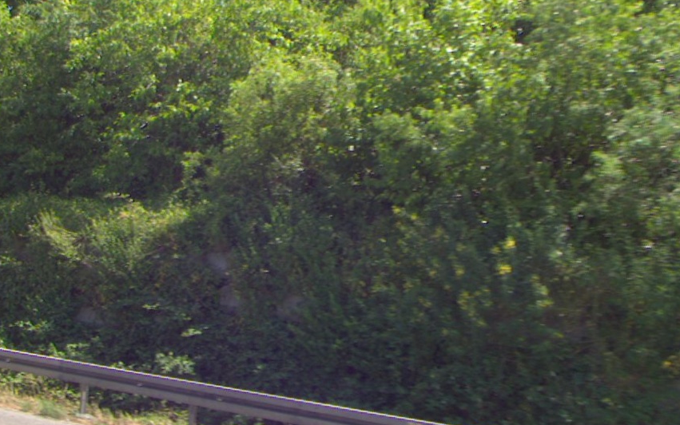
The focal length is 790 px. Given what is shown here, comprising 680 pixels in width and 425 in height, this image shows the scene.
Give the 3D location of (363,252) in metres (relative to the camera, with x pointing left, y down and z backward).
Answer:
(-0.37, 0.67, -13.56)

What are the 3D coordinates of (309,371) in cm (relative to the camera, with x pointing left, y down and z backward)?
(51, 255, -1303)

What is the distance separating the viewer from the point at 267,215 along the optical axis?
1464 centimetres

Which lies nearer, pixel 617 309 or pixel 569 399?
pixel 569 399

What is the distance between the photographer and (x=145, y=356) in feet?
45.2

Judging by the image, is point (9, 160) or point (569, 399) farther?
point (9, 160)

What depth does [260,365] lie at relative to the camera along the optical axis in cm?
1316

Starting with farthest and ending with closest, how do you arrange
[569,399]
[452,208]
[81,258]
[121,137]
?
1. [121,137]
2. [81,258]
3. [452,208]
4. [569,399]

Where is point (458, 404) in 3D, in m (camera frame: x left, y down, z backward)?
(-1.69, 2.68, -11.51)

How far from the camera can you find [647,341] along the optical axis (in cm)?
1208

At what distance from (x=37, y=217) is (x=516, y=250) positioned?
10.3 meters

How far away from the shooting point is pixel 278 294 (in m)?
13.5

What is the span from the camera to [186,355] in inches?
531

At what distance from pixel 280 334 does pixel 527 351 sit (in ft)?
13.0

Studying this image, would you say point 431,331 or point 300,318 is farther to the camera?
point 300,318

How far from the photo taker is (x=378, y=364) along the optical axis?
12.3 metres

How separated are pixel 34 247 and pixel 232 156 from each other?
4659 mm

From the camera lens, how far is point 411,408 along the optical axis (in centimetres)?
1155

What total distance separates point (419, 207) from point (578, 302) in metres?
3.26

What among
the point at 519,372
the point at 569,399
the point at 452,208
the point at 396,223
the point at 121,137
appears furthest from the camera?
the point at 121,137

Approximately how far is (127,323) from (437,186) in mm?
6168

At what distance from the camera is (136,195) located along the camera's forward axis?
1876cm

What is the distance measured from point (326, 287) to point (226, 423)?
2.75m
